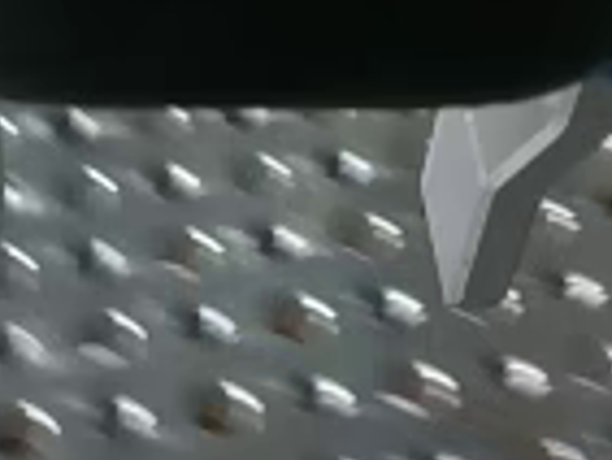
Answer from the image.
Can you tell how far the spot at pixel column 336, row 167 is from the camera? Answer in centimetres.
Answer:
Depth: 21.6 cm.
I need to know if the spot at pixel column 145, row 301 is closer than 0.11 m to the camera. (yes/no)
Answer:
No.
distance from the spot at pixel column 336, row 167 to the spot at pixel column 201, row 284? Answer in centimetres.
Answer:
Straight line: 3.3 cm.
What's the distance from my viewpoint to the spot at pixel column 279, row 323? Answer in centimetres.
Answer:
Roughly 19.5 cm from the viewpoint.
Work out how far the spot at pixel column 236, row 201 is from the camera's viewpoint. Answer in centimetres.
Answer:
The spot at pixel column 236, row 201 sits about 20.9 cm away.
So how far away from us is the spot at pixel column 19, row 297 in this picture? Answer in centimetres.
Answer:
Roughly 19.1 cm from the viewpoint.
